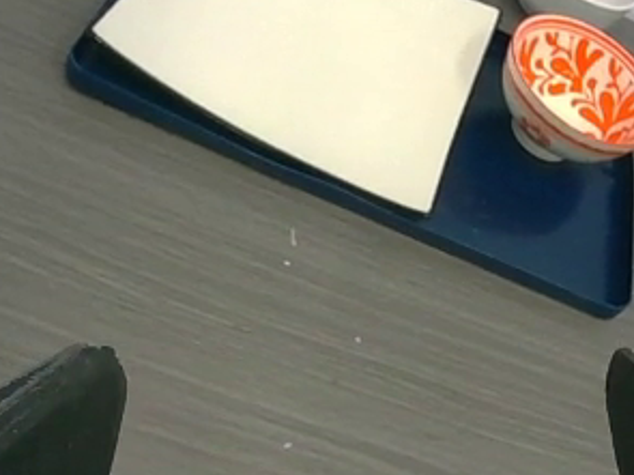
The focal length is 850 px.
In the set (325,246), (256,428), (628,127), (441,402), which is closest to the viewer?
(256,428)

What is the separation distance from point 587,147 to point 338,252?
176mm

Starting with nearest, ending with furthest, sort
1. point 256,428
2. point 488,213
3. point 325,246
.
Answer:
point 256,428 < point 325,246 < point 488,213

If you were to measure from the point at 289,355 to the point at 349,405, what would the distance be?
0.126ft

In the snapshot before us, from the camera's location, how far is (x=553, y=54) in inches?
22.83

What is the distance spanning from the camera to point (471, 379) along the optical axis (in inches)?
17.64

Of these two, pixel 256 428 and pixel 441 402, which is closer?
pixel 256 428

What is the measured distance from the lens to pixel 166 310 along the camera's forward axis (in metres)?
0.408

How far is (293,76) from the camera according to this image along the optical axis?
0.502 meters

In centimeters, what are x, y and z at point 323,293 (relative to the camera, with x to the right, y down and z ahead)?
(0.4, 3.0, 44.5)

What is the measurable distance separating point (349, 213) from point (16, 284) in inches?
7.18

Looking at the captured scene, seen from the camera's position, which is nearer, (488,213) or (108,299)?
(108,299)

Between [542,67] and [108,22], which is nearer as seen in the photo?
[108,22]

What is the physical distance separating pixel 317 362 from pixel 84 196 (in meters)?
0.141

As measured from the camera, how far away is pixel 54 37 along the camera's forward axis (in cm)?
47.6

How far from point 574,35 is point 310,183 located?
0.772 feet

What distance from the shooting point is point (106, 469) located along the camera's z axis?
14.3 centimetres

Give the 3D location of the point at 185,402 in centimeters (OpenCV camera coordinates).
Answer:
(-5.9, 7.5, 38.6)

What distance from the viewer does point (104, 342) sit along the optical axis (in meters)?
0.388

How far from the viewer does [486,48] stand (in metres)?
0.574

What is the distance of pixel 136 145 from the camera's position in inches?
17.98

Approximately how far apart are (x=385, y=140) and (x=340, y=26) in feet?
0.297

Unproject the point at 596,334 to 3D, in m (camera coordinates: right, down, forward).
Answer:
(0.169, 0.059, 0.498)
